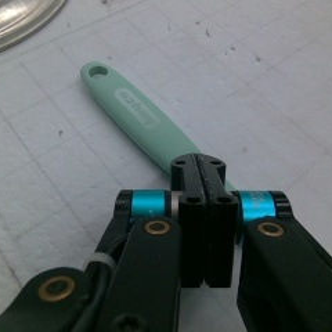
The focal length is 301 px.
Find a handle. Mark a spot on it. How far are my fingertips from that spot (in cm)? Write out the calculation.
Where the fingertips would meet: at (193, 182), depth ≈ 11.2 cm
Handle: at (137, 110), depth ≈ 12.3 cm
Ahead = object depth − fingertip depth = 12.3 − 11.2 = 1.1 cm
Right of the fingertips ≈ -2.2 cm
Down from the fingertips ≈ -2.9 cm
Distance = √(ahead² + right² + down²) = √(1.1² + (-2.2)² + (-2.9)²) = 3.8 cm
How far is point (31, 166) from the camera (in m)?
0.112
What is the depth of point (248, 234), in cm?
6.8
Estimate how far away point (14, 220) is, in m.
0.102
